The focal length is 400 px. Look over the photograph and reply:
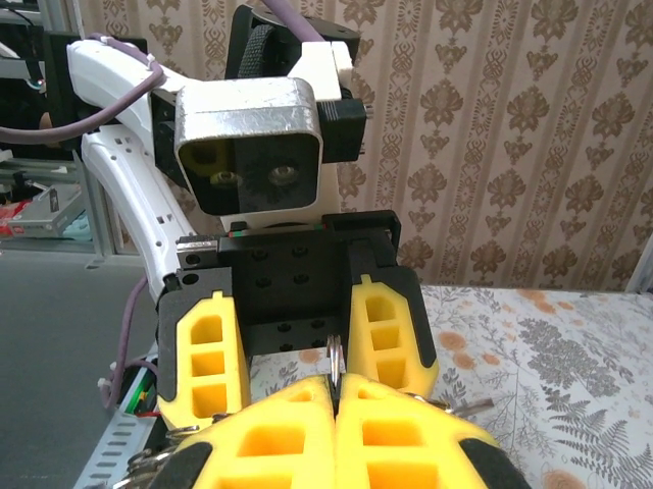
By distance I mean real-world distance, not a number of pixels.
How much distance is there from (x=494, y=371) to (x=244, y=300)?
0.442m

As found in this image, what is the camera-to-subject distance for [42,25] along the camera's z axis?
0.603m

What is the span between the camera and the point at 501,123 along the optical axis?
0.646 m

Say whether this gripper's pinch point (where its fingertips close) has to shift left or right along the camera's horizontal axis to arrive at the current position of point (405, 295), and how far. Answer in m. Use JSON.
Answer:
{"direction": "right", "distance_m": 0.027}

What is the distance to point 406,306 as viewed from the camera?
0.476 ft

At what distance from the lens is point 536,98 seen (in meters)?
0.629

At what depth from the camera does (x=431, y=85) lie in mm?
619

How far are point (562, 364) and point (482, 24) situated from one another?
0.495 metres

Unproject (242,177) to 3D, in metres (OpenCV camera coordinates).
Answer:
(-0.027, -0.021, 0.124)

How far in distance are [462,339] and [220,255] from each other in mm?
486

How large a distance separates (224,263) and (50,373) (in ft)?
1.436

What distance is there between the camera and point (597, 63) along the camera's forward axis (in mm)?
607

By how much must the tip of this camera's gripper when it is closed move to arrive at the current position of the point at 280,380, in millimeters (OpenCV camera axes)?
(-60, 128, 383)

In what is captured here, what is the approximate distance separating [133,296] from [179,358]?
0.286 meters

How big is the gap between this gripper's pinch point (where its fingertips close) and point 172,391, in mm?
60

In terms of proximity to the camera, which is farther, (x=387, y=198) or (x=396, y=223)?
(x=387, y=198)

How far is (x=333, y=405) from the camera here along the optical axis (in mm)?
76

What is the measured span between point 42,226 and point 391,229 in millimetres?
781

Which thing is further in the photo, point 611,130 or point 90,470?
point 611,130

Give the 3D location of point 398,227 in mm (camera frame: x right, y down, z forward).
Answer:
(31, -7, 177)

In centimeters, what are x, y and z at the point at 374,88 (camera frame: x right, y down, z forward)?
(7.1, -24.4, 62.1)

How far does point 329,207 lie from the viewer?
0.565ft

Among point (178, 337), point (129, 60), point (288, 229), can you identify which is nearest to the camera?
point (178, 337)

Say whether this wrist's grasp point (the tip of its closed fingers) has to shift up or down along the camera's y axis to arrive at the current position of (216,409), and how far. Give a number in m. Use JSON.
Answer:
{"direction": "down", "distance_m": 0.019}

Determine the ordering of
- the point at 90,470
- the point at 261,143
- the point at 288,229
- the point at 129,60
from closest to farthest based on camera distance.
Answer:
1. the point at 261,143
2. the point at 288,229
3. the point at 129,60
4. the point at 90,470

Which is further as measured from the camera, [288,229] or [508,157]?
[508,157]

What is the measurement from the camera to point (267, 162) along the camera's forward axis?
4.72 inches
